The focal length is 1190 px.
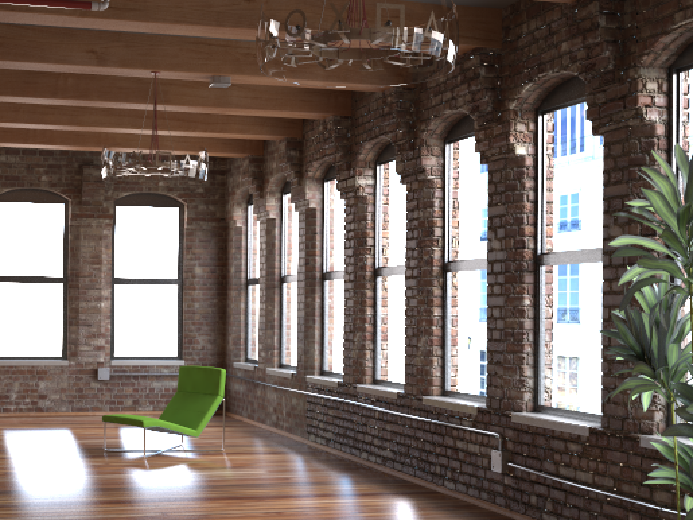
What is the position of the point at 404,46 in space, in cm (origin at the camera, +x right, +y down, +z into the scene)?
(21, -79, 447)

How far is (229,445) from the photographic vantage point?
1176 centimetres

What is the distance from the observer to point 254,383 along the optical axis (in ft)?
45.9

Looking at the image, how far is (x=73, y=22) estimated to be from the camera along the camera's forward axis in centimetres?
735

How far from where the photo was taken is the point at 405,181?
32.1ft

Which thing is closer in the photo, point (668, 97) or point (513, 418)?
point (668, 97)

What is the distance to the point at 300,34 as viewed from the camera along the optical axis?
448cm

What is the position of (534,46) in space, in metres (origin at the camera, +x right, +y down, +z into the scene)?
(1.19, -1.35, 7.75)

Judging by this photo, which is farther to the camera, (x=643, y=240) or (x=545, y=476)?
(x=545, y=476)

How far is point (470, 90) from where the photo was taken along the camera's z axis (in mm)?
8262

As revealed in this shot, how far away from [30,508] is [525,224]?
12.5 ft

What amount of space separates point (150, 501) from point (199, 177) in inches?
93.7

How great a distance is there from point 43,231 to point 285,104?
5367 mm

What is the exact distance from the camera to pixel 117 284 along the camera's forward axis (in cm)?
1511

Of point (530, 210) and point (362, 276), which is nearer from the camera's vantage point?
point (530, 210)

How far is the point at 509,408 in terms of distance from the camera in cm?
808

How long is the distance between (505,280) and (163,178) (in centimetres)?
286

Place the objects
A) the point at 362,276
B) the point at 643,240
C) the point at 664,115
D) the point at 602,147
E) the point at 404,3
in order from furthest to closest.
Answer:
the point at 362,276
the point at 602,147
the point at 664,115
the point at 643,240
the point at 404,3

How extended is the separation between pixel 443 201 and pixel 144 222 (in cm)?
672

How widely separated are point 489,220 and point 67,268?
26.0ft

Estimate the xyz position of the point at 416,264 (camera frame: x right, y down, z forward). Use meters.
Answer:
(0.55, 0.04, 9.55)

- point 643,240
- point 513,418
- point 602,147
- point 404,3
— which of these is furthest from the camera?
point 513,418

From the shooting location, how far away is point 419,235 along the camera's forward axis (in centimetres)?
953
